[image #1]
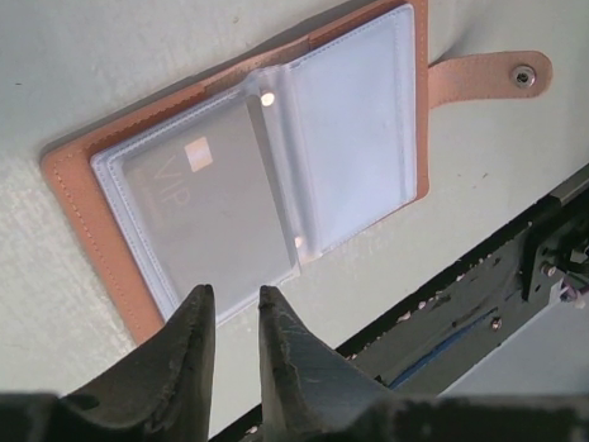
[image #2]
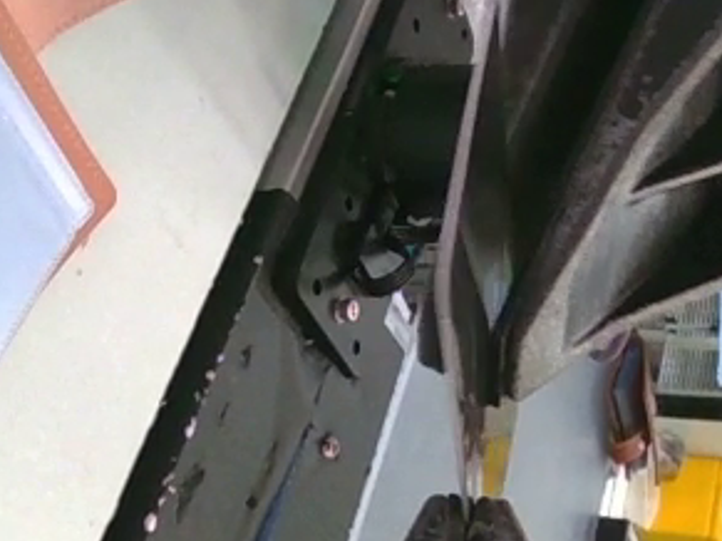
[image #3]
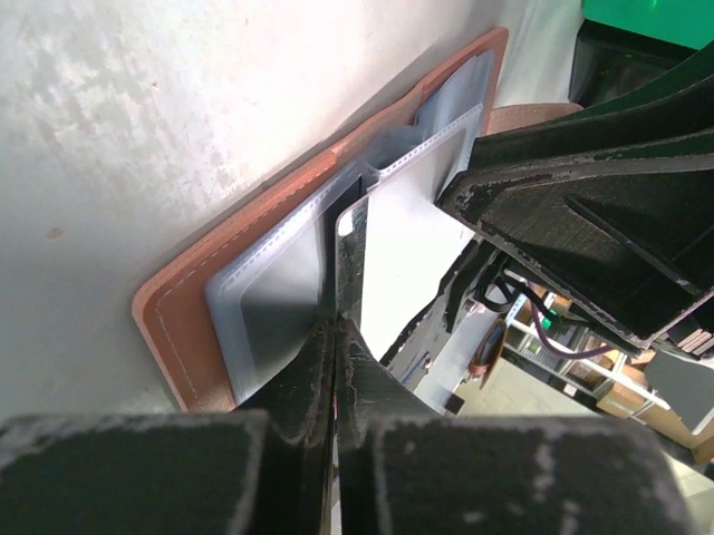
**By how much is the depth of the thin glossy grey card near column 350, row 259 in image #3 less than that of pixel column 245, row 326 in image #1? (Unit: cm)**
11.7 centimetres

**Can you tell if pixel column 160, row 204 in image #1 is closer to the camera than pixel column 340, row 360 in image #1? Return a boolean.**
False

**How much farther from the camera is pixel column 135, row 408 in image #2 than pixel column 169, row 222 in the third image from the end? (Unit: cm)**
13.4 centimetres

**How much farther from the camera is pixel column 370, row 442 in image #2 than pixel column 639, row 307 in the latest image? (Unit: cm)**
29.1 centimetres

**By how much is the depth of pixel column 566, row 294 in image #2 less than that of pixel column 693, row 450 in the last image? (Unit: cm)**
369.5 centimetres

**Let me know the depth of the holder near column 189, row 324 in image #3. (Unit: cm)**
9.8 centimetres

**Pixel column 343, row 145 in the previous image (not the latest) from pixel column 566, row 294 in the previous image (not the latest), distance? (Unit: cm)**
27.1 centimetres

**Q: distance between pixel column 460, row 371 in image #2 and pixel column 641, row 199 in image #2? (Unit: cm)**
4.6 centimetres

